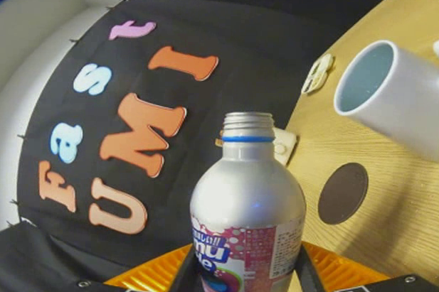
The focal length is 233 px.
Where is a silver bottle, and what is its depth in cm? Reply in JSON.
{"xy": [247, 213], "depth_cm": 10.0}
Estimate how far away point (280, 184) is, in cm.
10.8
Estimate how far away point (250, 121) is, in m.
0.11
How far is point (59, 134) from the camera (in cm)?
71.3
